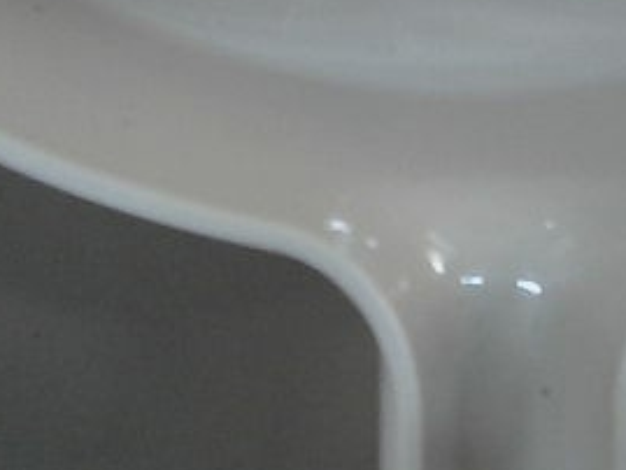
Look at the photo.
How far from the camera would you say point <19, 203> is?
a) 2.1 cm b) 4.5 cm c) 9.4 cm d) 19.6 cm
d) 19.6 cm
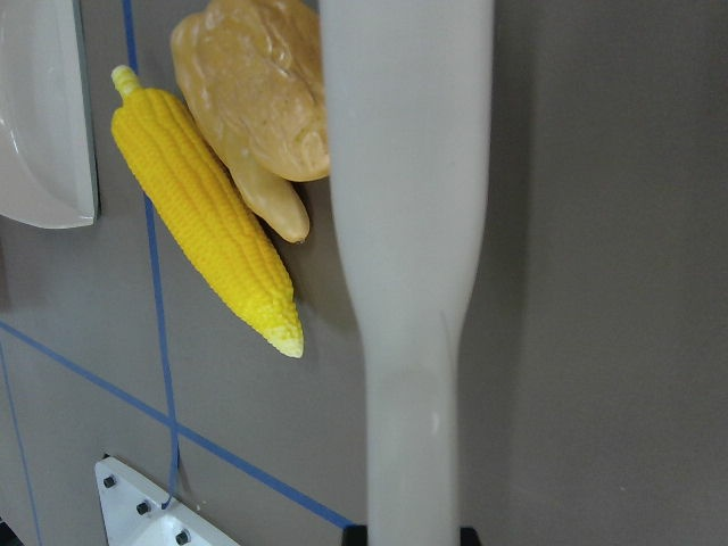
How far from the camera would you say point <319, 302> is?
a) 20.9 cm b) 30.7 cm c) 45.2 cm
b) 30.7 cm
